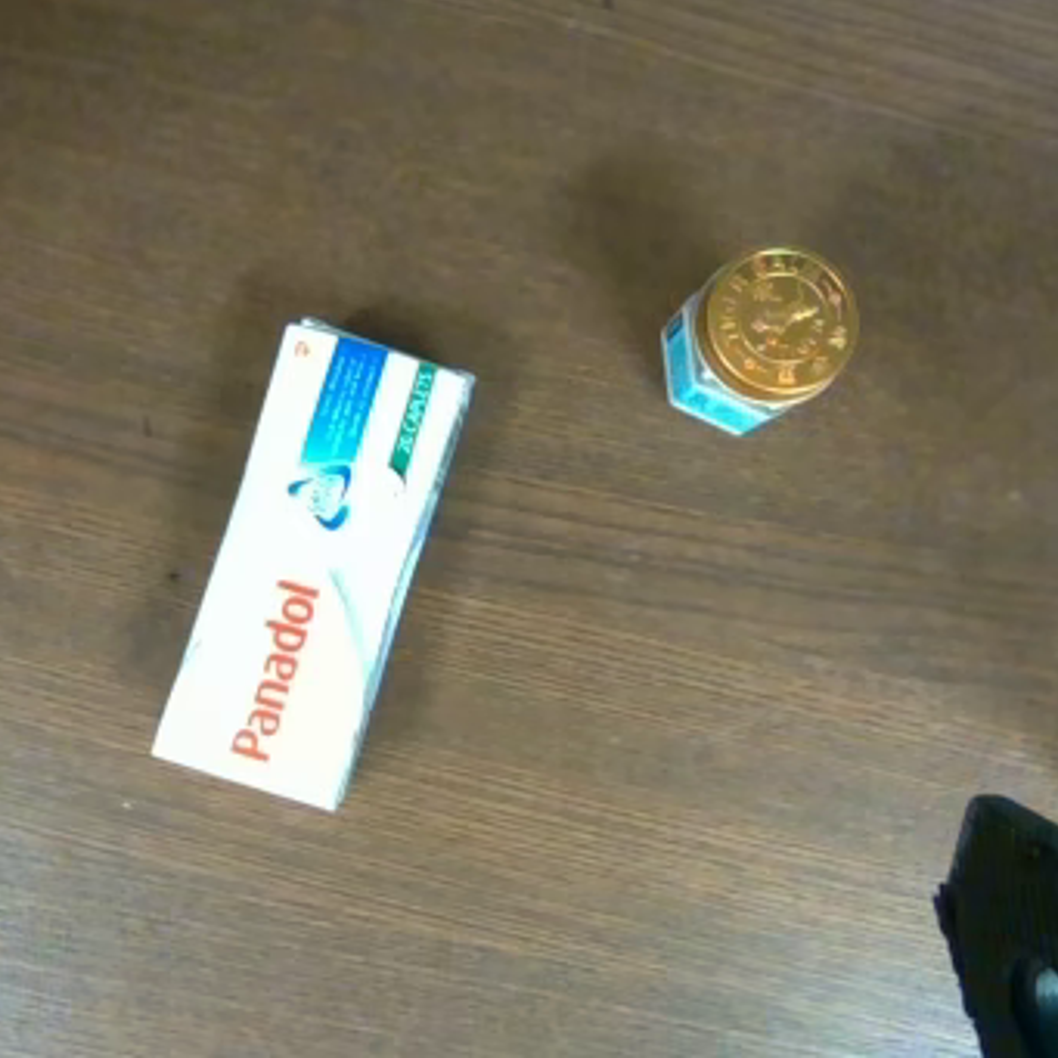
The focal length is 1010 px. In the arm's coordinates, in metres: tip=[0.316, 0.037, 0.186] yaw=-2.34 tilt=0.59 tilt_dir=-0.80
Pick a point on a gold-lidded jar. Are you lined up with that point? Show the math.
Gold-lidded jar: pixel (761, 333)
Spot straight below the gripper: (452, 708)
Gap right in the image: about 0.076 m
Gap up in the image: about 0.097 m
Image right, in the arm's axes = (cos(yaw), sin(yaw)) = (cos(-2.34), sin(-2.34)) = (-0.696, -0.718)
Image up, in the arm's axes = (-sin(yaw), cos(yaw)) = (0.718, -0.696)
Move = gap right * image right + gap up * image up = 0.076 * (-0.696, -0.718) + 0.097 * (0.718, -0.696) = (0.017, -0.122) m
Target = tip + move = (0.316, 0.037) + (0.017, -0.122) = (0.333, -0.085) m
Length of the move = sqrt(0.017^2 + (-0.122)^2) = 0.123 m
Lined up (within 0.02 m)? 0.123 >= 0.02, so no
